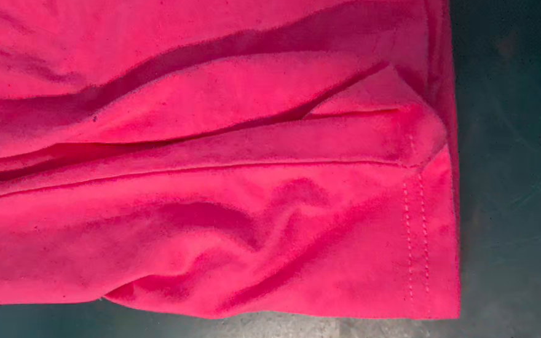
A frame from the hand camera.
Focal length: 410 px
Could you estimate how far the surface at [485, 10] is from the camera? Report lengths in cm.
Approximately 15.7 cm
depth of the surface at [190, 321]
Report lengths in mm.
Approximately 222 mm
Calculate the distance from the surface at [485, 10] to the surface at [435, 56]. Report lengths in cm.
Approximately 2.5 cm
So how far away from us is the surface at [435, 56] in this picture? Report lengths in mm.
Approximately 158 mm
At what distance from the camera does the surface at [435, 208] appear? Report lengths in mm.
Approximately 159 mm
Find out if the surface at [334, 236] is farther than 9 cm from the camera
Yes
